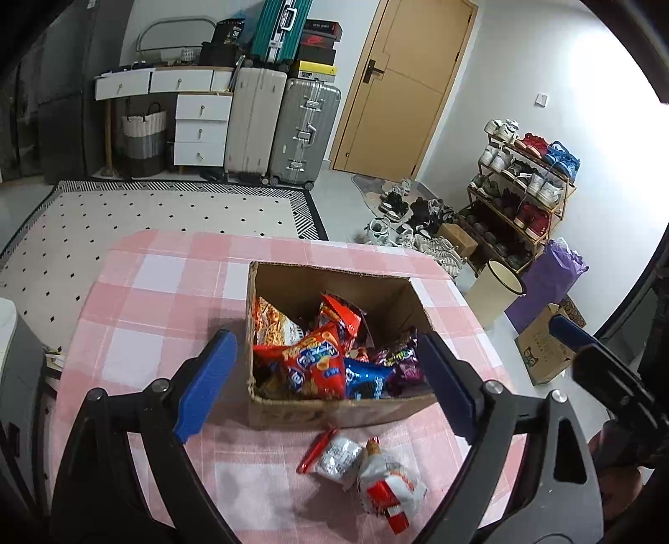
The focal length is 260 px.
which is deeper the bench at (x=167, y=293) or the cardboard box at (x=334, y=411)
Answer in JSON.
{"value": "bench"}
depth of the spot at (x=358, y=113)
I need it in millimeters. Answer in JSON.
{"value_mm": 2189}
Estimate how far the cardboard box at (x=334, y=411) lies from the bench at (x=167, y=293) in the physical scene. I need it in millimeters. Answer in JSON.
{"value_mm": 334}
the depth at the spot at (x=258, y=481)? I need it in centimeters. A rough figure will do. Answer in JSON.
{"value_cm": 21}
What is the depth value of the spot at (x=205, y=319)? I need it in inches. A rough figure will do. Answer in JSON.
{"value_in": 14}
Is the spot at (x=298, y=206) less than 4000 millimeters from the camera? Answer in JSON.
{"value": true}
